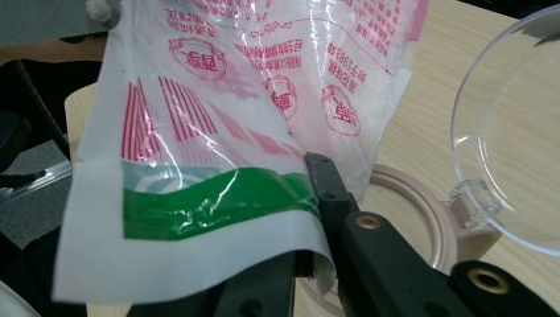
[request] How far is the surface at [41, 215] beyond the surface at [259, 283] as seen from the camera?
[A] 21.1 in [B] 29.6 in [C] 15.1 in [D] 41.6 in
[reply] D
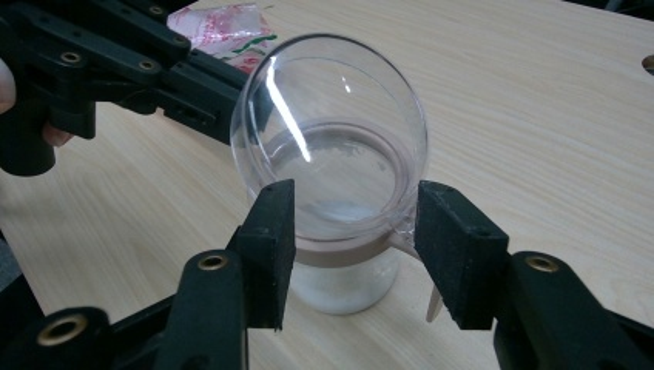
[request] How far is the surface at [155, 244] beyond the surface at [67, 122] as seen from the camera?
[A] 3.9 in [B] 7.6 in
[reply] A
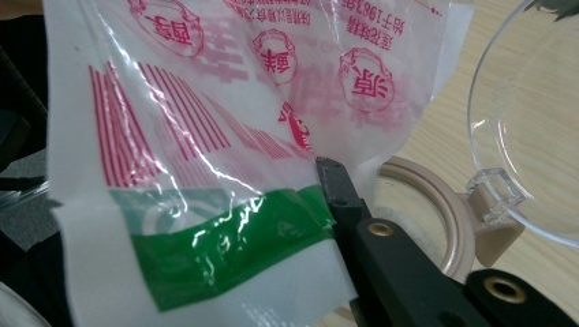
[request] How far is the surface at [493, 22] beyond the surface at [563, 98] as seen from the camera?
[A] 6.8 in [B] 12.9 in [C] 3.5 in
[reply] C
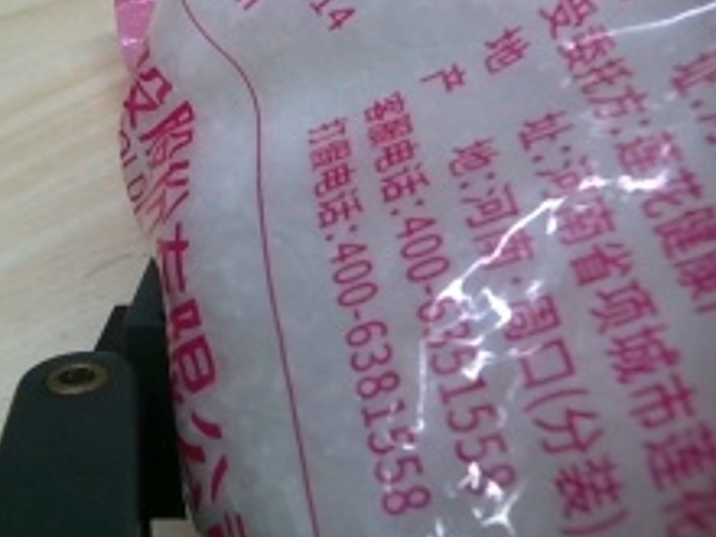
[request] How far is the surface at [82, 213] beyond the surface at [489, 261] as seen from the camera?
[A] 0.8 in [B] 1.4 in [C] 0.4 in [D] 2.6 in
[reply] D
